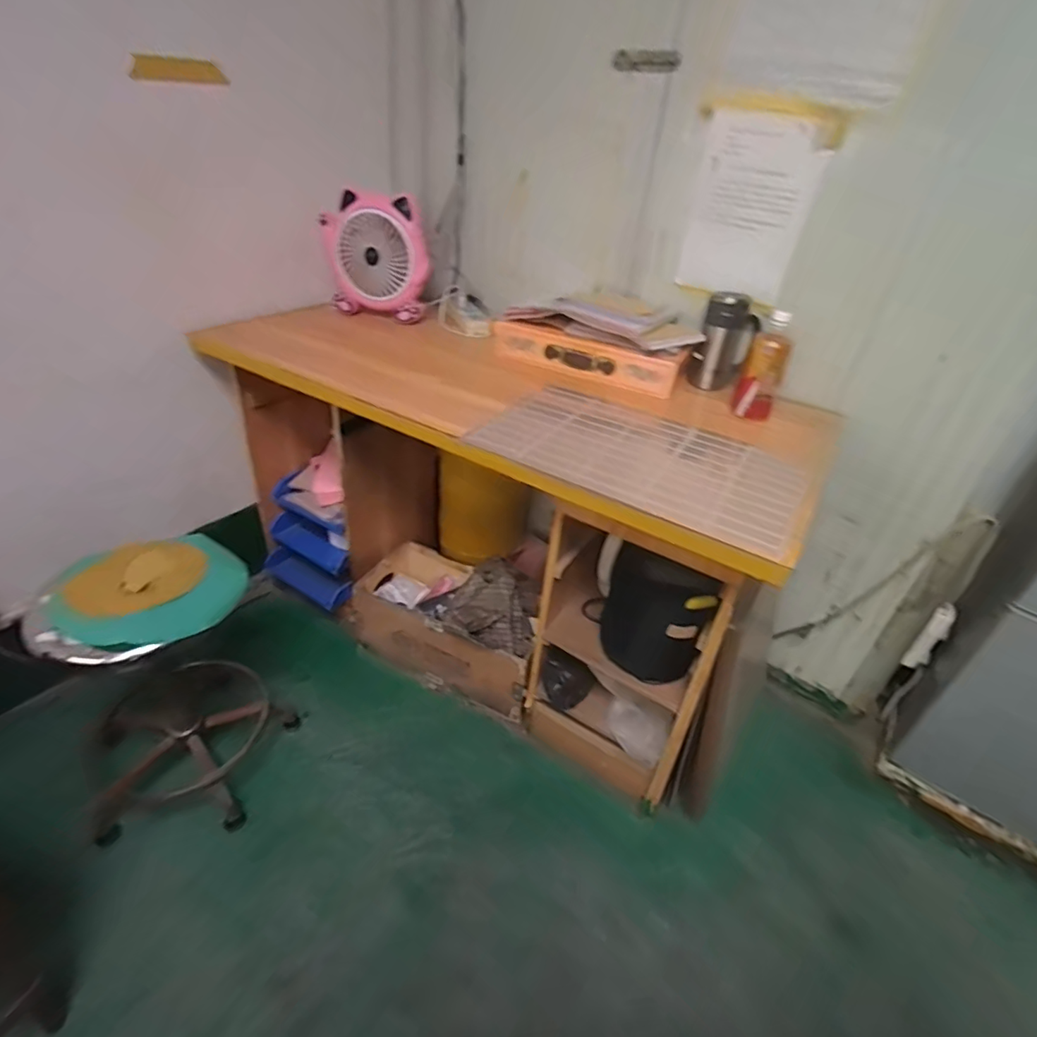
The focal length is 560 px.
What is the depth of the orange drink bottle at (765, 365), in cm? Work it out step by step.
Endpoints: (785, 311), (746, 419)
Real size ≈ 20.0 cm
Size in pixels = √((785 - 746)² + (419 - 311)²) = 115 px
Distance from the camera = focal length × real size / size in pixels = 560 × 20.0 / 115 = 97.4 cm
